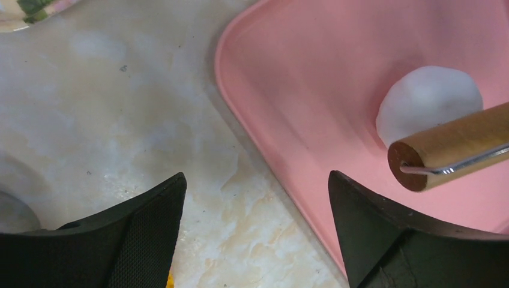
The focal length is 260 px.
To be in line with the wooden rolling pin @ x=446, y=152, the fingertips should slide 0.089 m to the right.
